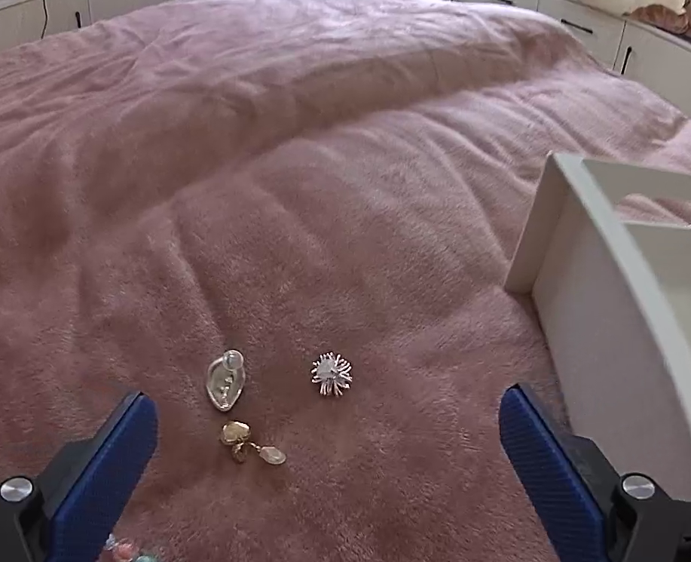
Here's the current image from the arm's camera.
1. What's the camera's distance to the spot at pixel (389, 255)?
26.7 cm
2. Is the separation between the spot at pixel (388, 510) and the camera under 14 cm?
no
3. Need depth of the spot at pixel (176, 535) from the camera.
16.3 cm
